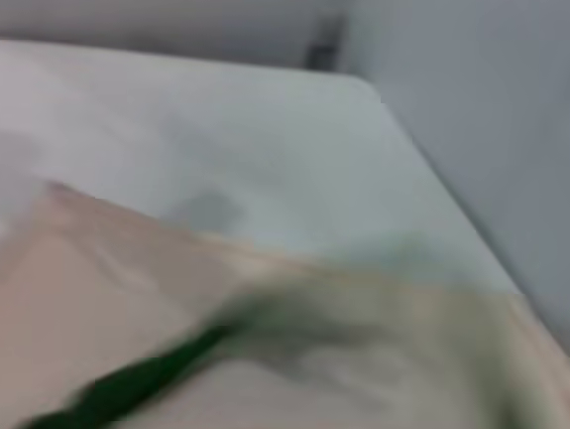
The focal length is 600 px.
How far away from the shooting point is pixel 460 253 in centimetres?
50.4

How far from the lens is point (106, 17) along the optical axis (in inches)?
27.02

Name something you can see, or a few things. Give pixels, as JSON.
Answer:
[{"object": "green handle", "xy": [118, 394]}]

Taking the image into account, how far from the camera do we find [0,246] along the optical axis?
1.288ft

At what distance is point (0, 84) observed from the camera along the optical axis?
54.4 cm

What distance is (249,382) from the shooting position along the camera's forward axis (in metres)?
0.351

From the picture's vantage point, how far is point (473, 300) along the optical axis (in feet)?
1.498

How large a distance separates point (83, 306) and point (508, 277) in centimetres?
33.7

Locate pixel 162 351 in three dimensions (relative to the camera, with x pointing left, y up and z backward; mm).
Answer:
(72, -80, -355)

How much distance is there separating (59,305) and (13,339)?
34 mm

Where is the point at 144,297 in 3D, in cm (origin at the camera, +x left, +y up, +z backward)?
(8.9, -5.3, -38.4)

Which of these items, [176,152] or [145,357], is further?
[176,152]

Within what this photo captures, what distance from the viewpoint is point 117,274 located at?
394 mm

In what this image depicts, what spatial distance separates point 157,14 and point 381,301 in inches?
17.98

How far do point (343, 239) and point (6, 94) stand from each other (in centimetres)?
32.0

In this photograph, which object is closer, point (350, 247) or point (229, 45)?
point (350, 247)

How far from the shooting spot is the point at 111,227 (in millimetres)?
428

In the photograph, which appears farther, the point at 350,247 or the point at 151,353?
the point at 350,247
